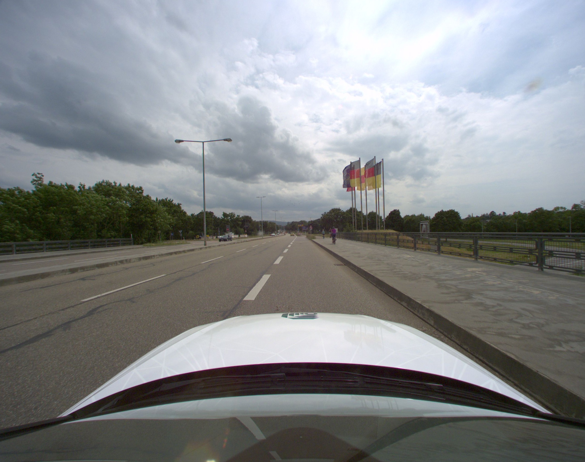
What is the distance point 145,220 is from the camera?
34.7 metres

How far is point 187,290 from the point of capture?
5846 mm

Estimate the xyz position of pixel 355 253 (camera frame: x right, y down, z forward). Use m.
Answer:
(3.36, 1.35, 12.58)

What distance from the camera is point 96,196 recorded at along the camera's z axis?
27402 mm

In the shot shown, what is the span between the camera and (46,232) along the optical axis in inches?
1038

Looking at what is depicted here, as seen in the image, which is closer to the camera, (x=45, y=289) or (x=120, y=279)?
(x=45, y=289)

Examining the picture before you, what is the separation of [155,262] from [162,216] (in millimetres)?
35768

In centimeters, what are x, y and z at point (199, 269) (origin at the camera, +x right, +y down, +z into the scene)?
(-406, 163, 915)

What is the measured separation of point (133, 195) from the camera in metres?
33.4

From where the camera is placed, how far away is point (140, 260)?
11.6m

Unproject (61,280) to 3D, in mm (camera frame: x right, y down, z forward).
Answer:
(-7560, 1620, 7052)

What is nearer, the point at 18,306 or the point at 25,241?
the point at 18,306

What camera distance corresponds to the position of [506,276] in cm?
564

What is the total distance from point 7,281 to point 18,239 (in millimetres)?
23104

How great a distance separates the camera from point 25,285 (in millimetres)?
6423

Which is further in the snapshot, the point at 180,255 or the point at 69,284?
the point at 180,255

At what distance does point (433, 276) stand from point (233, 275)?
6.37m

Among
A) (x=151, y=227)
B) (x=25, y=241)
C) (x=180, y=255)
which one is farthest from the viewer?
(x=151, y=227)

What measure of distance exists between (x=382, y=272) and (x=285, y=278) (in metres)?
3.15

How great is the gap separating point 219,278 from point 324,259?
6283 millimetres

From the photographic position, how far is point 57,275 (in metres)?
7.58

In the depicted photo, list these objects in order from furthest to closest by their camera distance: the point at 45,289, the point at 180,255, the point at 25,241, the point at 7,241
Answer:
1. the point at 25,241
2. the point at 7,241
3. the point at 180,255
4. the point at 45,289

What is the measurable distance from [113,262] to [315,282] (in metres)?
9.45
